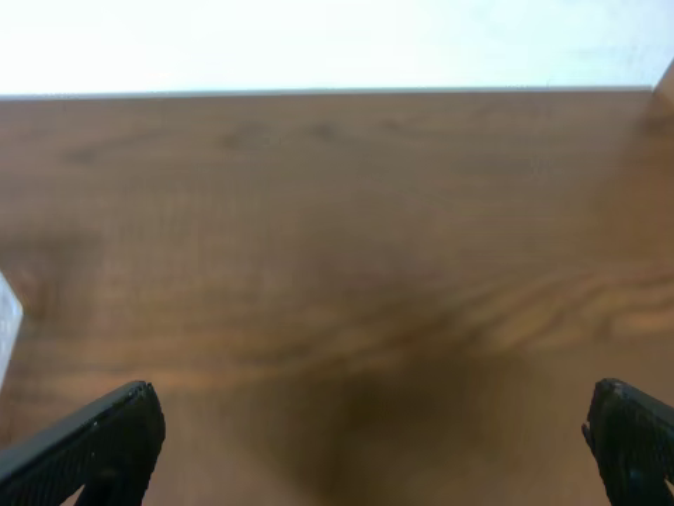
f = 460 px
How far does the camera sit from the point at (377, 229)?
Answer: Close to 0.383 m.
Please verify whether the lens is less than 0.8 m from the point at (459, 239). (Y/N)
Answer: Y
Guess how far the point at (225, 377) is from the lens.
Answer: The point at (225, 377) sits about 0.294 m away.
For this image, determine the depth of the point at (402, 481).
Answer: Its depth is about 0.255 m.
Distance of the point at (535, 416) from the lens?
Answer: About 0.280 m from the camera.
